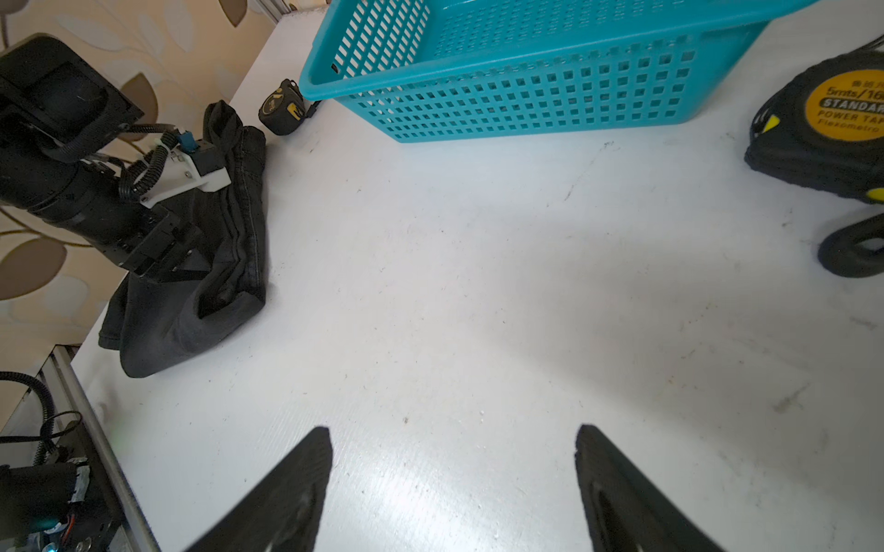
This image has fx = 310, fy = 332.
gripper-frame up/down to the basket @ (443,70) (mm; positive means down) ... -105
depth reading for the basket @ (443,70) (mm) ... 201
